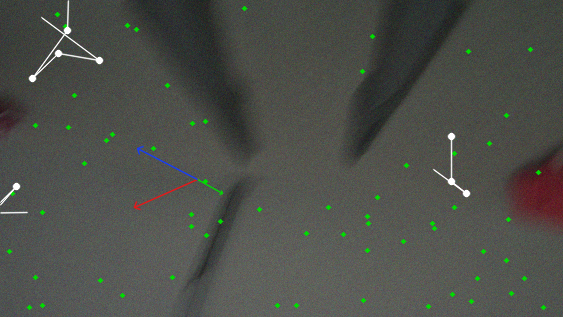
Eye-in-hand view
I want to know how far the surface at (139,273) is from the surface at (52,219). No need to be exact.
0.35 m.
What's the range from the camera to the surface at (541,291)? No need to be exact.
0.46 m.
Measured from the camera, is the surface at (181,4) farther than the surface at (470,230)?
No.
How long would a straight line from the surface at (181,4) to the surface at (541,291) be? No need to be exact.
0.79 m.
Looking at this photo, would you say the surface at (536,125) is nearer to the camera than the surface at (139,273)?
Yes.
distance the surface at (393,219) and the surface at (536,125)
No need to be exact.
0.45 m.
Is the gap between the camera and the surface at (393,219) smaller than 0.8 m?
Yes.
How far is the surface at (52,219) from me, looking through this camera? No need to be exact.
0.69 m.
